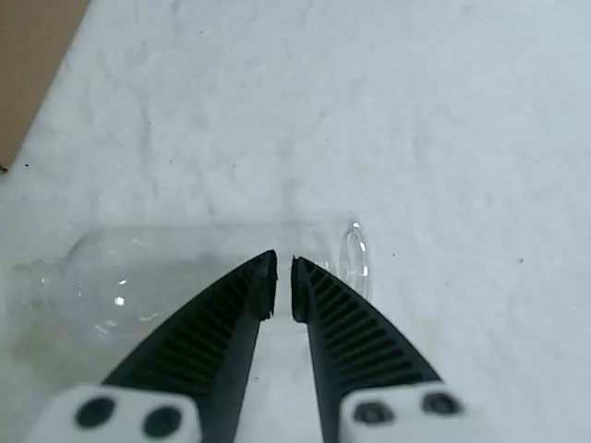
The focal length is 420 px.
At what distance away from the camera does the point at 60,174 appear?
0.604ft

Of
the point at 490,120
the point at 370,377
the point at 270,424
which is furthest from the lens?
the point at 490,120

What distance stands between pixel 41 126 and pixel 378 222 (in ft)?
0.530

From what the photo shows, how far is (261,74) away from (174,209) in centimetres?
8.6

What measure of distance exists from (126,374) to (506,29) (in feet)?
0.906

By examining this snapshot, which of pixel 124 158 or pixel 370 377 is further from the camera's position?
pixel 124 158

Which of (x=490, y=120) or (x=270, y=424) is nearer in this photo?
(x=270, y=424)

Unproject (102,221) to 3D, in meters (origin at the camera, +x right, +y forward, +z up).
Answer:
(-0.086, 0.180, 0.000)

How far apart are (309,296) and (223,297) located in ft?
0.082

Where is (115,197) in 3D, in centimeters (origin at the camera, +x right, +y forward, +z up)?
(-8.3, 18.4, 1.0)

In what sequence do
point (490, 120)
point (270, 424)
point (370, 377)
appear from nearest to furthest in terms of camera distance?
point (370, 377)
point (270, 424)
point (490, 120)

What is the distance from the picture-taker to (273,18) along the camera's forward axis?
0.232 m

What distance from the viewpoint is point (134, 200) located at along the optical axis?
0.186m

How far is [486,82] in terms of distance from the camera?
0.777 feet

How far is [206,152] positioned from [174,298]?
7.0 centimetres

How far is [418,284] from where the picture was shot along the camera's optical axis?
7.50 inches

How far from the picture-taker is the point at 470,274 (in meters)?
0.195

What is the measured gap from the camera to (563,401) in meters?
0.182

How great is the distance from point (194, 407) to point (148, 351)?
0.078ft

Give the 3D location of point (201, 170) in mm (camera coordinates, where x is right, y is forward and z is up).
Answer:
(-48, 195, 24)

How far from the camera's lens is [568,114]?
238mm

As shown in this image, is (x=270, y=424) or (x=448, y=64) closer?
(x=270, y=424)

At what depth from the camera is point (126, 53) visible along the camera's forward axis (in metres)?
0.210
